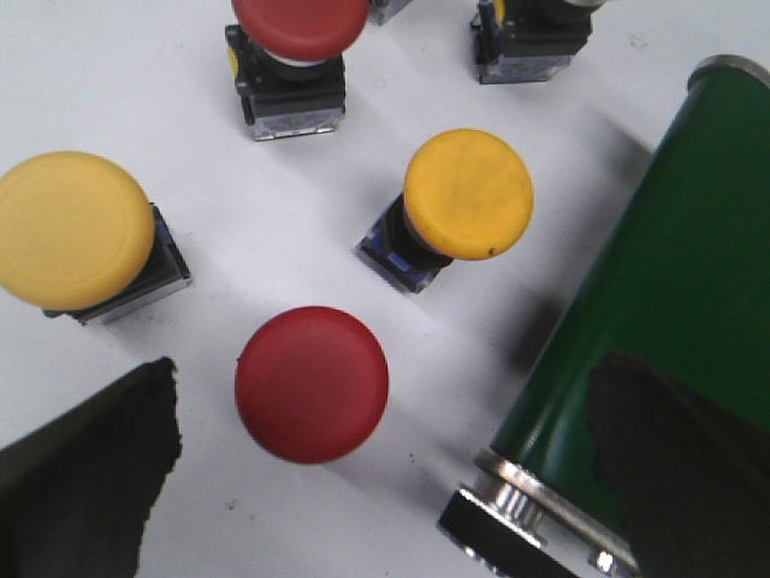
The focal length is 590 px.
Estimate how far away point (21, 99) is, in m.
0.214
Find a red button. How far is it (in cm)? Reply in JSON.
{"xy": [312, 383], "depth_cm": 14.7}
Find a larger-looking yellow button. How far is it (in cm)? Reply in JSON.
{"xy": [76, 228], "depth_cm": 14.1}
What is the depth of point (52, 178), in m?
0.142
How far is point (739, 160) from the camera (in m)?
0.191
